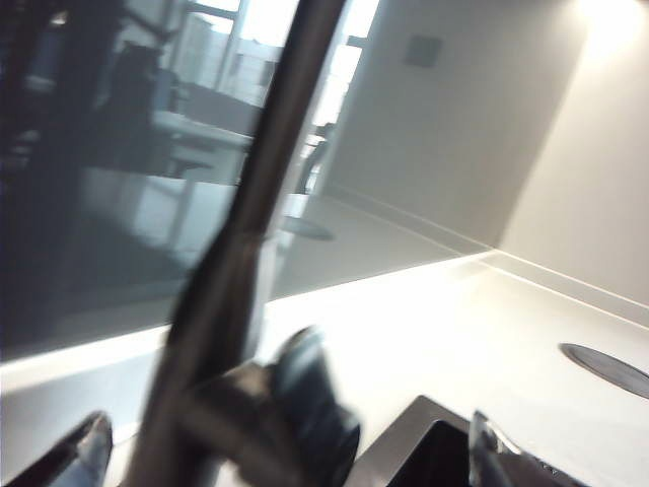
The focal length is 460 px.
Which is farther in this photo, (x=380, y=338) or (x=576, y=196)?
(x=576, y=196)

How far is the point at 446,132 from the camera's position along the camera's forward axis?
1.980ft

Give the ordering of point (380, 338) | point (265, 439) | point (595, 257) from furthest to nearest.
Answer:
point (595, 257)
point (380, 338)
point (265, 439)

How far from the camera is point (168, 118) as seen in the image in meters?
0.237

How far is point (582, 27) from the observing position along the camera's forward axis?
108.6cm

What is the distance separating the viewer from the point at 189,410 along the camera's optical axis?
0.184 meters

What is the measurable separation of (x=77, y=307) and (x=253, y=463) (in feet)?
0.415

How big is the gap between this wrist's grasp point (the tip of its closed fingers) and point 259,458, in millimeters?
84

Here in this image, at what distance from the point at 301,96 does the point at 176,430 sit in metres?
0.142

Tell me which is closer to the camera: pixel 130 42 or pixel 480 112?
pixel 130 42

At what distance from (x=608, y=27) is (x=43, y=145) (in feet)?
4.430

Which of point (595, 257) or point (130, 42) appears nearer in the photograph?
point (130, 42)

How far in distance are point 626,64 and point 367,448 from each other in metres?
1.230

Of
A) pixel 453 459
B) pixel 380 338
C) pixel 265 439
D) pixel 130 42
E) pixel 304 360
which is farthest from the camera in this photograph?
pixel 380 338

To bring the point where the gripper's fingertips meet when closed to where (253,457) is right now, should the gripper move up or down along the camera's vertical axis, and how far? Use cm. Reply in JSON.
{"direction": "down", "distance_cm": 4.0}

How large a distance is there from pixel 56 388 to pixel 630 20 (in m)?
1.395

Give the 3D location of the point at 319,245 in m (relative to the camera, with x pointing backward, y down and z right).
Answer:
(-0.431, 0.000, -0.012)

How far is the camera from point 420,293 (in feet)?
2.365

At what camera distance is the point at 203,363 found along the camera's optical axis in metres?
0.189

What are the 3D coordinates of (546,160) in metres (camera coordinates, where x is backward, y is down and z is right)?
(-1.234, -0.224, 0.568)

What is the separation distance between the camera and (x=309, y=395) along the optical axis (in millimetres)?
130

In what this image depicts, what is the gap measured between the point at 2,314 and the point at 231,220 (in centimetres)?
11.1

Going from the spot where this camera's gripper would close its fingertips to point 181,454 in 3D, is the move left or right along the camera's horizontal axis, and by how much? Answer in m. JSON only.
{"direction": "left", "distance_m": 0.053}

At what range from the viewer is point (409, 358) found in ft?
1.613

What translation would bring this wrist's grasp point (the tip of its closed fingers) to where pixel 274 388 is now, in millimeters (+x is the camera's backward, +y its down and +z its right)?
(-16, -3, -5)

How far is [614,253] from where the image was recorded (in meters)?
1.166

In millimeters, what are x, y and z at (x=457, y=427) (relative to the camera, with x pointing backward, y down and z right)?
(-377, 149, 101)
